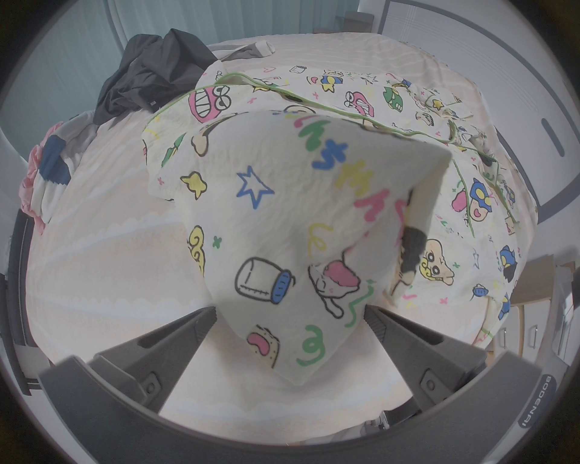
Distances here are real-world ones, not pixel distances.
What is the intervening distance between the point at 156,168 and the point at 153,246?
3.64 inches

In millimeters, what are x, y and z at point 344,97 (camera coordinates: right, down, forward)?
(62, -153, 139)

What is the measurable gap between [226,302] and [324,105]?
0.609ft

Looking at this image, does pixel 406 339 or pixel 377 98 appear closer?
pixel 406 339

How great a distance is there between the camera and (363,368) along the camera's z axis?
76 millimetres

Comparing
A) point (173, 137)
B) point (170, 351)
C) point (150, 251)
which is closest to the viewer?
point (170, 351)

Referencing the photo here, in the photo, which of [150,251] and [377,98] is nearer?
[150,251]

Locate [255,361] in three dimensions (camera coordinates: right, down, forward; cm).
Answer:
(-2.1, 8.1, 7.9)

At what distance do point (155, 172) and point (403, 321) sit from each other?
0.24 m

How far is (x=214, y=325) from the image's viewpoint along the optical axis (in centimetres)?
8.5

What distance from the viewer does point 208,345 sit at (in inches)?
3.19

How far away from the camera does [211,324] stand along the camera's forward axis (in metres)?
0.08

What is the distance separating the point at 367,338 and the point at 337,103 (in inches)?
8.47

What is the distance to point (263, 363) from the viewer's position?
0.258 ft

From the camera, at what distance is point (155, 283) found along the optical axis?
93 mm

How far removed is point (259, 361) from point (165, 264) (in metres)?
0.10

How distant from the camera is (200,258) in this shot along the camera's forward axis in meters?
0.10

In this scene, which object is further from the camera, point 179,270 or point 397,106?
point 397,106

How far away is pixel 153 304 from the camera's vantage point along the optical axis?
0.09 metres

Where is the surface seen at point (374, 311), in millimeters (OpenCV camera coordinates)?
(49, 46, 77)

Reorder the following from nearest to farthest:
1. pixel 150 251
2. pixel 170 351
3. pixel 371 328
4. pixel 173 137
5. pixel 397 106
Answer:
pixel 170 351
pixel 371 328
pixel 150 251
pixel 173 137
pixel 397 106

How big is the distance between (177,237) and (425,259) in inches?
7.68

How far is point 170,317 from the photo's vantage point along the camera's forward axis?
0.280 feet
